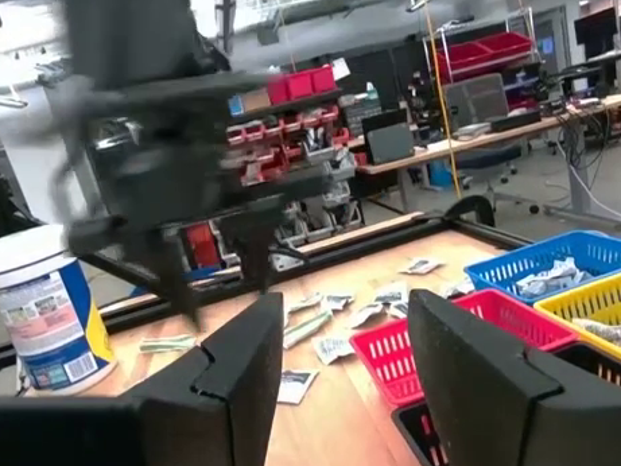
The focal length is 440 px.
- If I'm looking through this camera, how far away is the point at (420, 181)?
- approx. 3.83 meters
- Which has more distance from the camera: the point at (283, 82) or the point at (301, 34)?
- the point at (301, 34)
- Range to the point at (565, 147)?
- approx. 2.73 meters
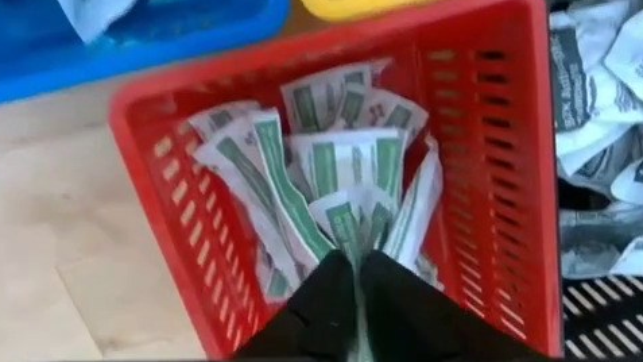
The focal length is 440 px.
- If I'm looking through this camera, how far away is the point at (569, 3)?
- approx. 0.15 meters
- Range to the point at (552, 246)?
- approx. 0.14 meters
